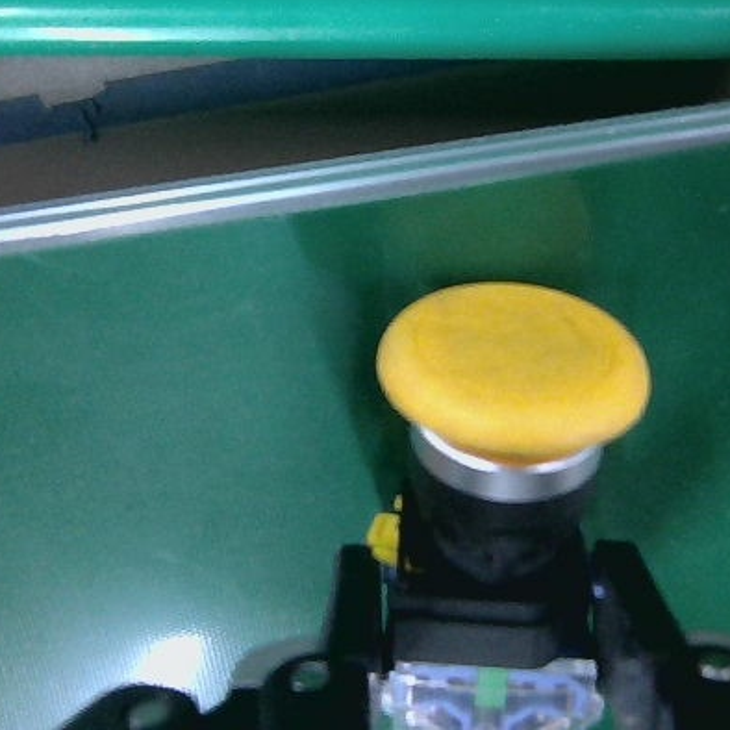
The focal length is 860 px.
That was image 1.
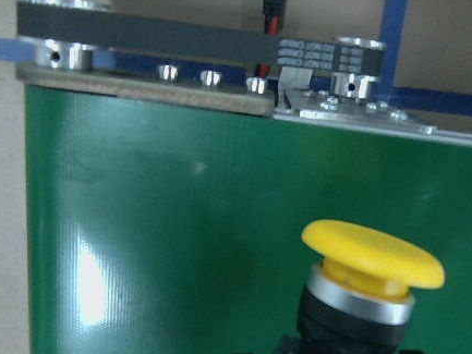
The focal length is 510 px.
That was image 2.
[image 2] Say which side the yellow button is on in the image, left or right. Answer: right
